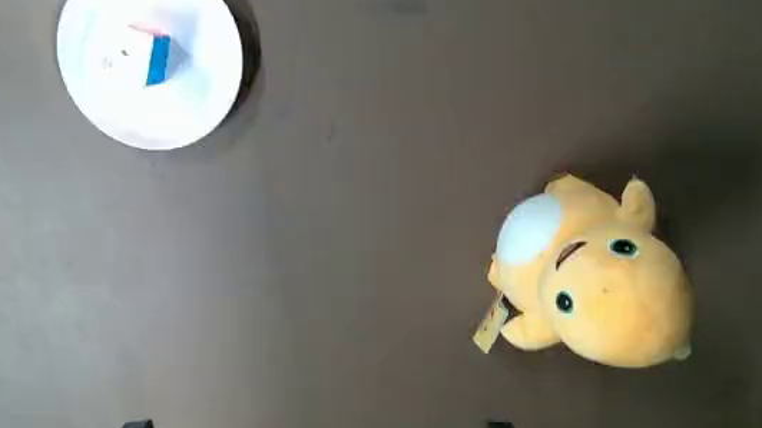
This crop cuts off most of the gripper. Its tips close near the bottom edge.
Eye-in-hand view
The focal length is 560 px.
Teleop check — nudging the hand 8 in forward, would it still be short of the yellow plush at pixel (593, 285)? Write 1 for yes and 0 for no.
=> 1
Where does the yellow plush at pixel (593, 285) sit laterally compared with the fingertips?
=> right by 186 mm
